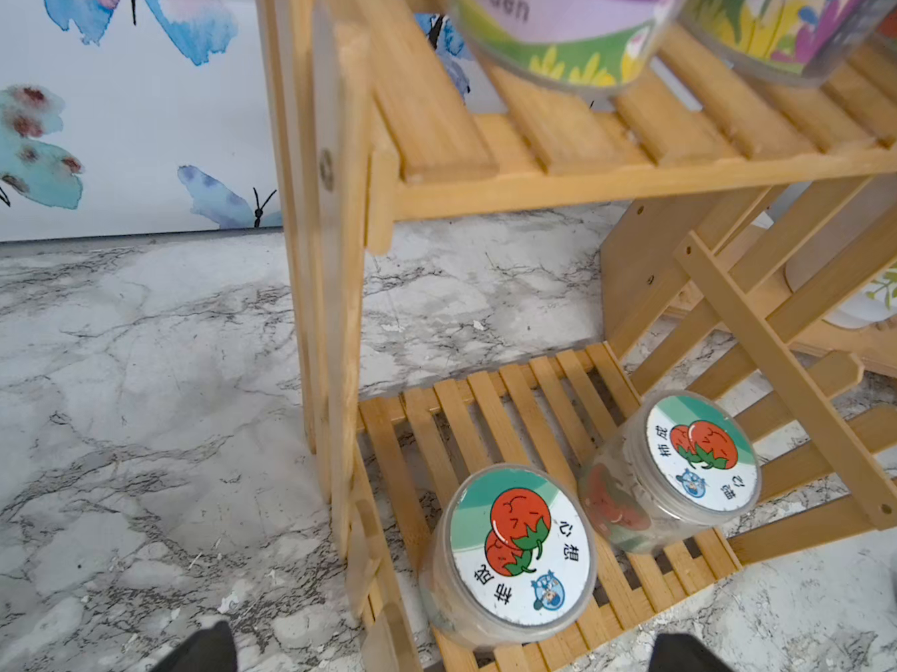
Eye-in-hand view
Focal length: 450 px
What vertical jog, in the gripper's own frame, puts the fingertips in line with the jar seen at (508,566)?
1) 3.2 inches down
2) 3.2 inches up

1) 3.2 inches down

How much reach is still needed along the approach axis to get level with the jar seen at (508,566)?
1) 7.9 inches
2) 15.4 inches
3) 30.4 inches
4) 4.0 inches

4) 4.0 inches

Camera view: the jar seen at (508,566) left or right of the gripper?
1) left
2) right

2) right

